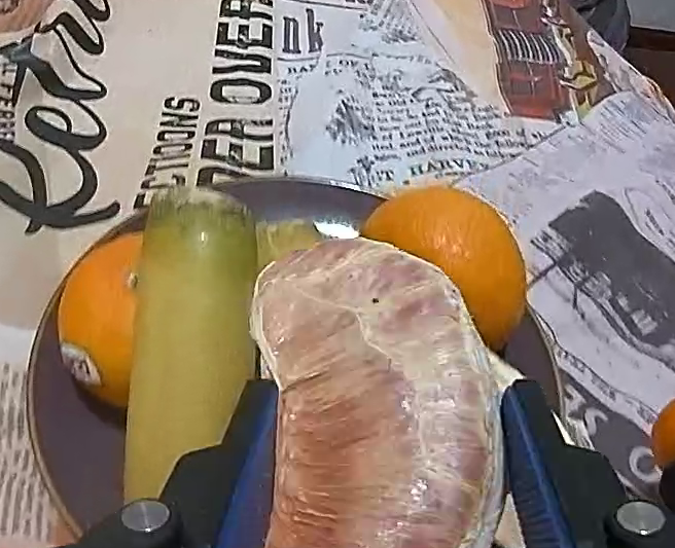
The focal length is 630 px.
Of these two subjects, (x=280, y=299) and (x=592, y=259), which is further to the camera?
(x=592, y=259)

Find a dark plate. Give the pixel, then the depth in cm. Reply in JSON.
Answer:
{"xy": [54, 429], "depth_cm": 19.4}

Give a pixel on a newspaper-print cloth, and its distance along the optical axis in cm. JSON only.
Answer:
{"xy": [653, 232], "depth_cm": 31.8}

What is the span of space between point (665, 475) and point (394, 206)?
125 millimetres

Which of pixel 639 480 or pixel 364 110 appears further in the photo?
pixel 364 110

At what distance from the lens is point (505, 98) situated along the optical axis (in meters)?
0.405

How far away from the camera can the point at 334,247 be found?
5.33 inches

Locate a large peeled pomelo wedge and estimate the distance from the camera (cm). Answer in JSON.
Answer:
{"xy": [376, 477], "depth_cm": 10.4}

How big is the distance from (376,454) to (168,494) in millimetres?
37

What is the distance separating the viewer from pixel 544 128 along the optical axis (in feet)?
1.261

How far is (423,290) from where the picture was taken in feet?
0.406

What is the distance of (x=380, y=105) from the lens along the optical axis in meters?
0.395

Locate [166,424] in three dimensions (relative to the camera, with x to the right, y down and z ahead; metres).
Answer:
(-0.045, 0.039, 0.157)

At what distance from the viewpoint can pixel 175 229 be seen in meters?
0.169

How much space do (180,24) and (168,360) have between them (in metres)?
0.346

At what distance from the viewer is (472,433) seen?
10.7cm

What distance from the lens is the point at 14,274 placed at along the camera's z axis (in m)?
0.245

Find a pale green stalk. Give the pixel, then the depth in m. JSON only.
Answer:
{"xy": [188, 333], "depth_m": 0.164}

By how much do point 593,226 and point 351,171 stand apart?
0.427ft

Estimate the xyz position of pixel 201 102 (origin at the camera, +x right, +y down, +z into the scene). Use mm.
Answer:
(-88, -108, 389)

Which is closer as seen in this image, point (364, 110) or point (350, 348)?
point (350, 348)
